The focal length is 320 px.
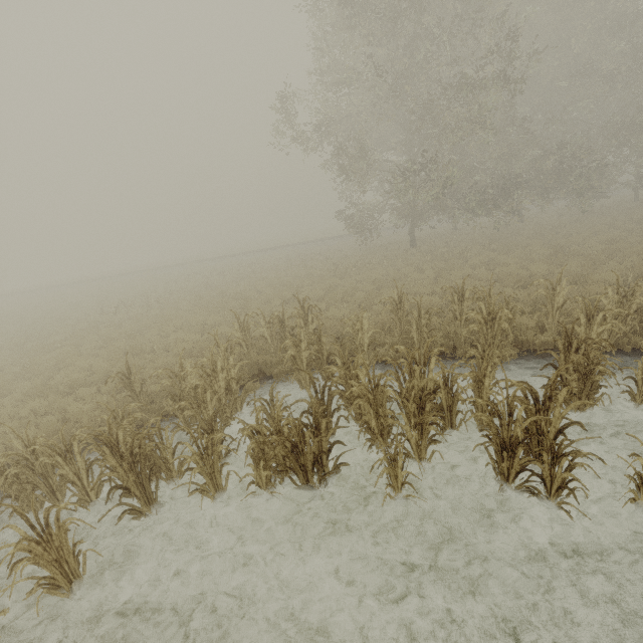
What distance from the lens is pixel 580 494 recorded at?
455cm

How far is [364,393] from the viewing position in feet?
18.3

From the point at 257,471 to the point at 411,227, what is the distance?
64.0ft

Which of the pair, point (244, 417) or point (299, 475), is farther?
point (244, 417)

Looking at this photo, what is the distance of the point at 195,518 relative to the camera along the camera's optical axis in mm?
5227

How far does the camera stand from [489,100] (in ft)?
44.8

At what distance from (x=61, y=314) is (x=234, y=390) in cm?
1862

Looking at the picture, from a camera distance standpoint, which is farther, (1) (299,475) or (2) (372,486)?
(2) (372,486)

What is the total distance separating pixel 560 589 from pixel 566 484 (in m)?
1.13

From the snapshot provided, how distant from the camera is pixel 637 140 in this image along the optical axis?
18484 millimetres

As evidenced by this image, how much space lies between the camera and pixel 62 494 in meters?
5.54

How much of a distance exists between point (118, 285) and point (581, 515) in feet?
109

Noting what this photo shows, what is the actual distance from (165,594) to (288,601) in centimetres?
168

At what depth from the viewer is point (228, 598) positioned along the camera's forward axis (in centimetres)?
413

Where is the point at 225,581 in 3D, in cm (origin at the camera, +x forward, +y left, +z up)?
(432, 129, -349)

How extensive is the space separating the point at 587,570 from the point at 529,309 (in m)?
6.63

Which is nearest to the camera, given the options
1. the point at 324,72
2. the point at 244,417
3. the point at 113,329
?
the point at 244,417

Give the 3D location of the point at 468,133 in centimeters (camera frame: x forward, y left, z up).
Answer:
(1502, -688, 880)

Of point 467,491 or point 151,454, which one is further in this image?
point 151,454

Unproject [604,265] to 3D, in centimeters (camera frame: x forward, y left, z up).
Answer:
(1175, -1034, 204)

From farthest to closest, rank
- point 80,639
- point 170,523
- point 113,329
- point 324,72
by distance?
point 324,72, point 113,329, point 170,523, point 80,639

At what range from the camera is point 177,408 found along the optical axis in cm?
634
